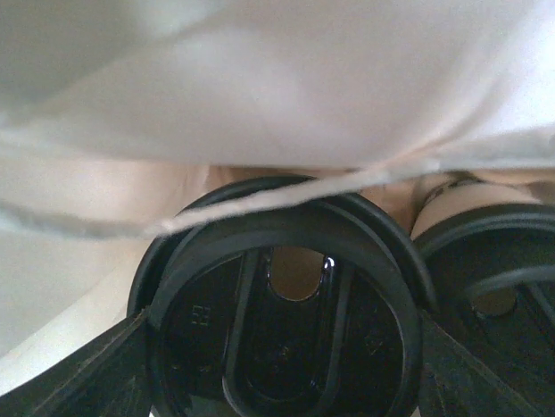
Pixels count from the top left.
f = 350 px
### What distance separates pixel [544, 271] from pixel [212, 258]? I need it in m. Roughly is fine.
0.10 m

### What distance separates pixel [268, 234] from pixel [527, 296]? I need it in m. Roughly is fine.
0.09 m

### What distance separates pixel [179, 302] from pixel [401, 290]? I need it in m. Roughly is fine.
0.05 m

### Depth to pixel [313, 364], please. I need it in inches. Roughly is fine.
4 in

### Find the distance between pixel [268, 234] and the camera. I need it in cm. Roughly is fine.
8 cm

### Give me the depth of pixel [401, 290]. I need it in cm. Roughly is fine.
8 cm

